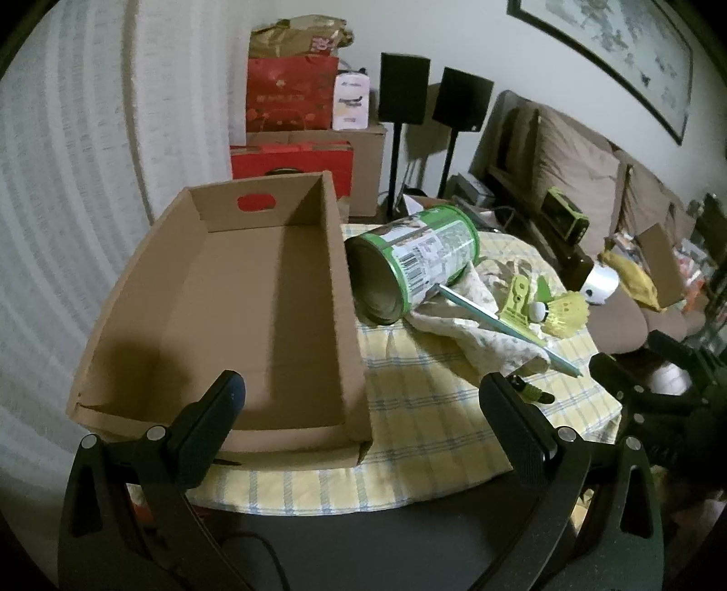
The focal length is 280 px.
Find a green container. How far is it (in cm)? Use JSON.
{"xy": [397, 263], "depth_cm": 25.2}
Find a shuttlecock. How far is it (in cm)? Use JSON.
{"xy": [564, 314], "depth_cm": 29.3}
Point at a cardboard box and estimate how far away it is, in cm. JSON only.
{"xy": [223, 286], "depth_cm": 32.9}
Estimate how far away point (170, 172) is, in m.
0.302
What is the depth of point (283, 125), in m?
0.602
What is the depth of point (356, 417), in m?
0.144
